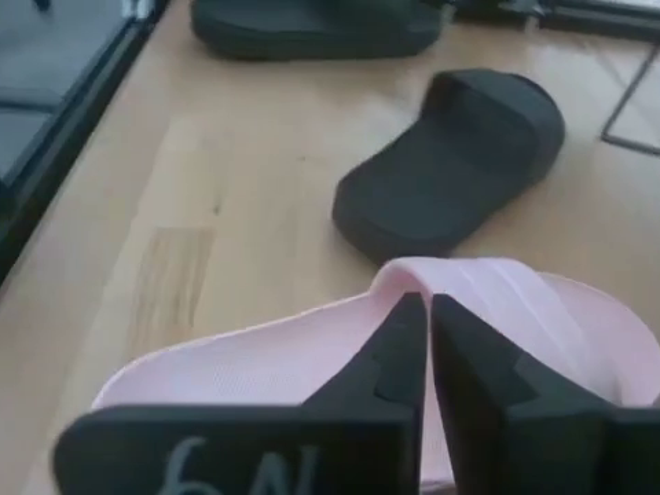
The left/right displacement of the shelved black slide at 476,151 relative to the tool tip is 0.05 metres to the right.
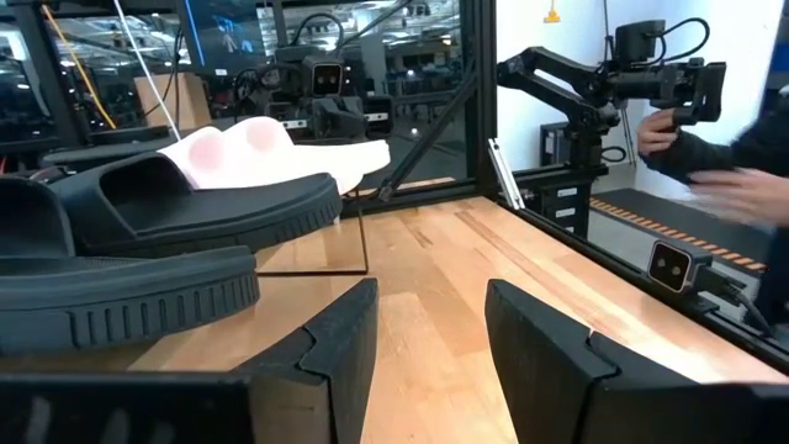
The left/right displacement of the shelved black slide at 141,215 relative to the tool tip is 0.17 metres to the left.
